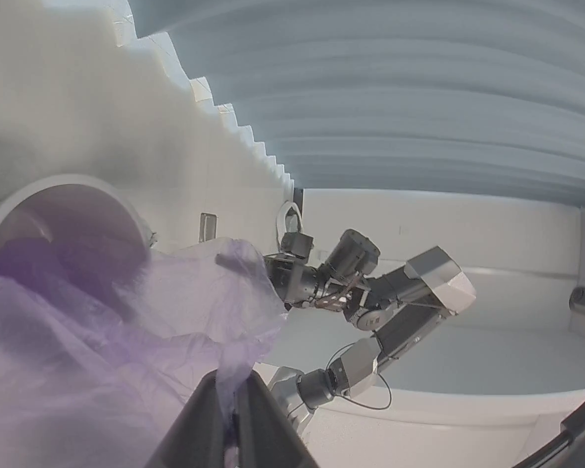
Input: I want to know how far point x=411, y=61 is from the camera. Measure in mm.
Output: Close to 623 millimeters.
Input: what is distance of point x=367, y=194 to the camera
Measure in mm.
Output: It's 2139 millimeters away.
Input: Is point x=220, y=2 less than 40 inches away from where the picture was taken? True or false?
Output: True.
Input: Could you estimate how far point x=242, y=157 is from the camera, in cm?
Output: The camera is 119.5 centimeters from point x=242, y=157.
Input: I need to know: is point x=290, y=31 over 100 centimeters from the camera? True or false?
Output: False.
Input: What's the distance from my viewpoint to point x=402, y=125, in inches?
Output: Its depth is about 39.2 inches.
